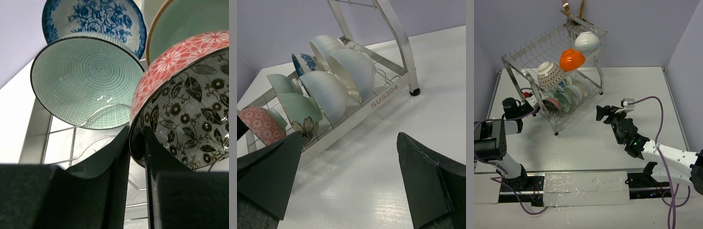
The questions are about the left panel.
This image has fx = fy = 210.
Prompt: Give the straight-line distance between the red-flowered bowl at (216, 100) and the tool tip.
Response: Distance from the fingertips to the red-flowered bowl at (216, 100): 7cm.

